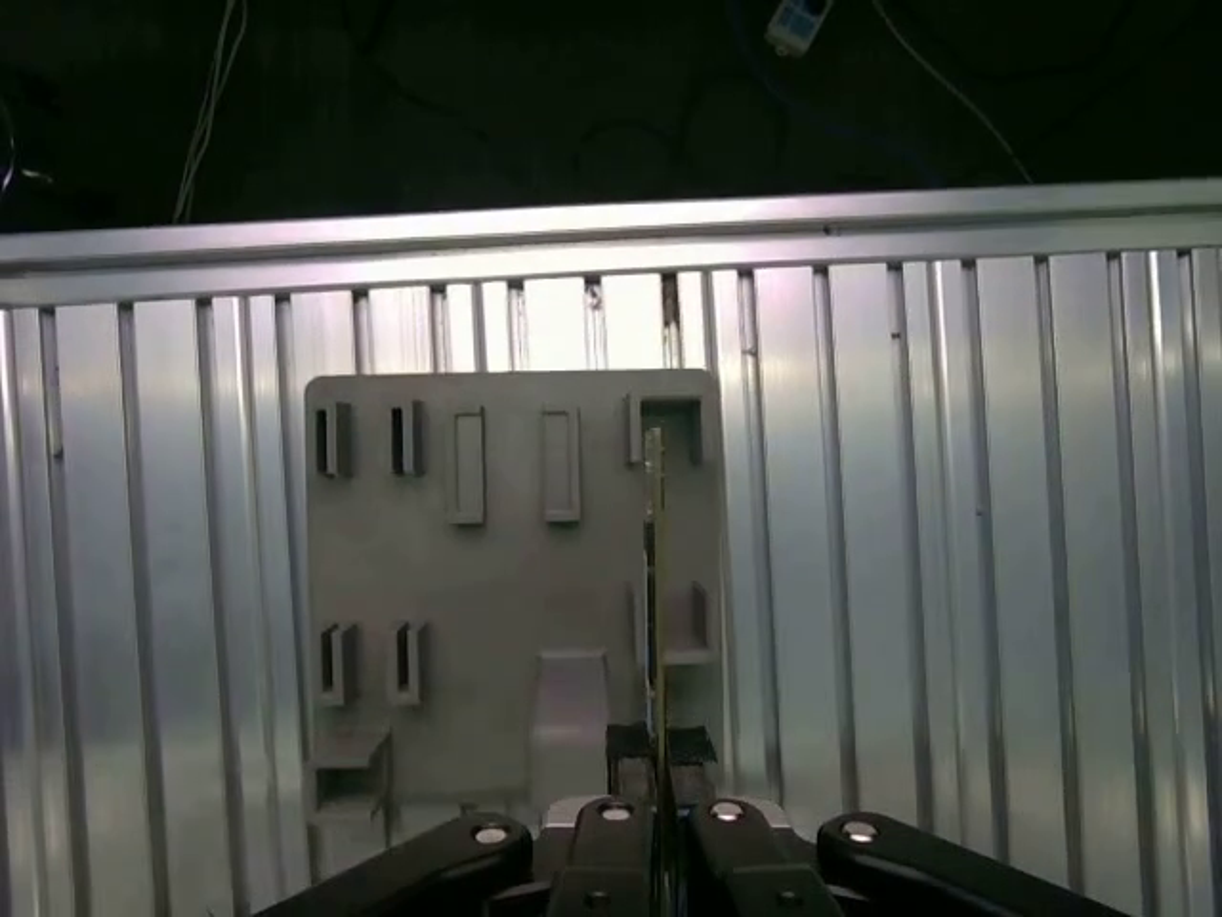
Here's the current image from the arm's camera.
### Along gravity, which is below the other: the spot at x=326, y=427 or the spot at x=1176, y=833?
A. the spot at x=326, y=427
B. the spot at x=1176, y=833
B

